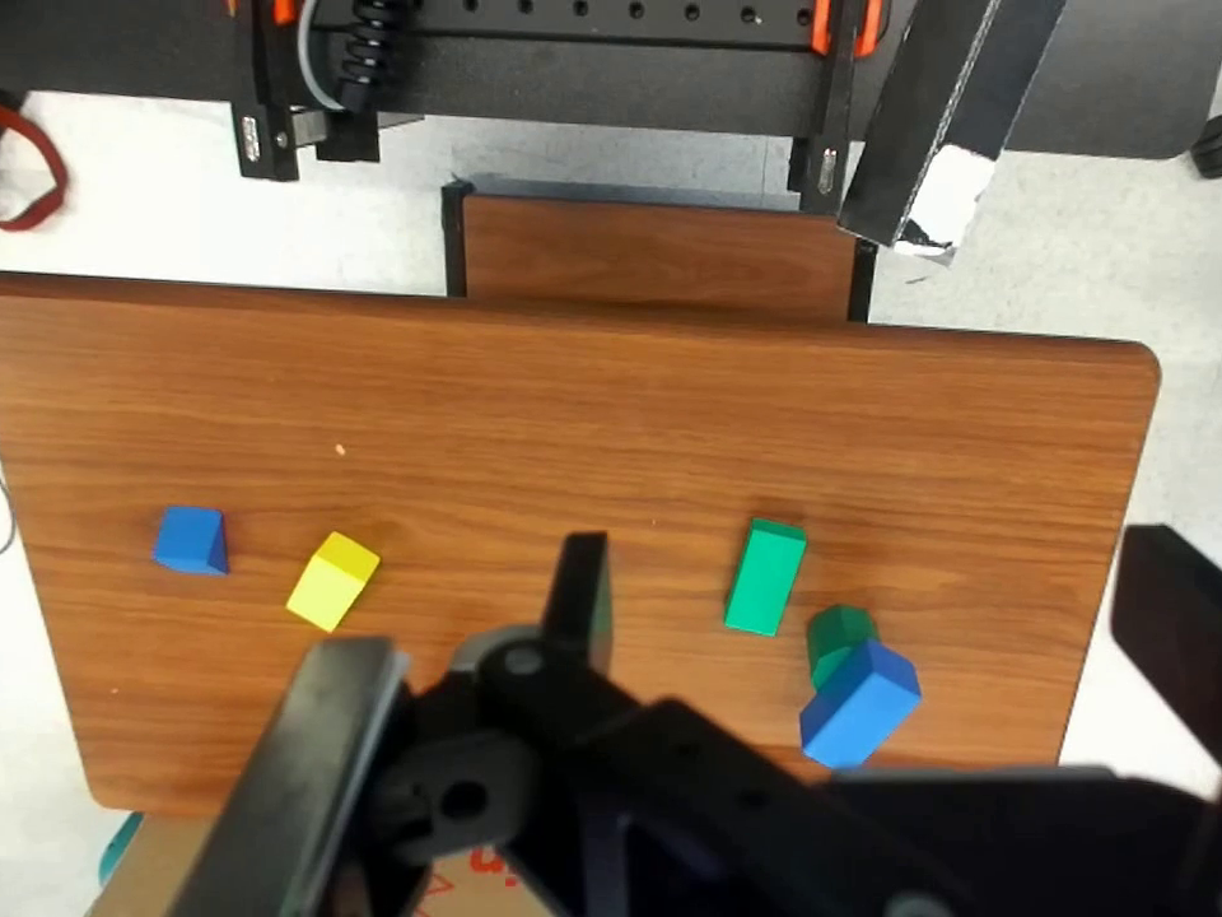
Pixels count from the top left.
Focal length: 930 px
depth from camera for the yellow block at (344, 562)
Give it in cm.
That's 49.4 cm.
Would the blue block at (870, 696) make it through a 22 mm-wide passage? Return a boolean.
False
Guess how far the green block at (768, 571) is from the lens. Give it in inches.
About 19.2 in from the camera.
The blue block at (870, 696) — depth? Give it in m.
The depth is 0.452 m.
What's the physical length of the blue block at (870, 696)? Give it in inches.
close to 2.7 in
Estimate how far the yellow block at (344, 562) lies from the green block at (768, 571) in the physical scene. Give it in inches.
Looks like 8.8 in.
